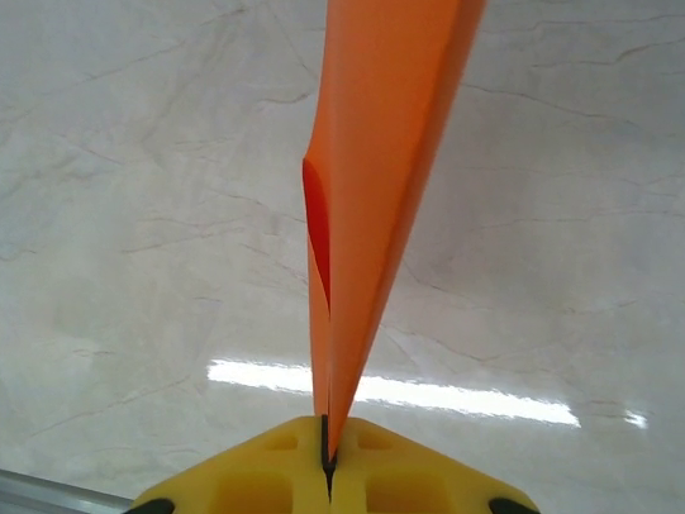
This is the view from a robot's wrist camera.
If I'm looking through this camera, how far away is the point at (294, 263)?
253 mm
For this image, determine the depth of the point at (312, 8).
234 mm
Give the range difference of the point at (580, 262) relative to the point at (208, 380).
-61 mm
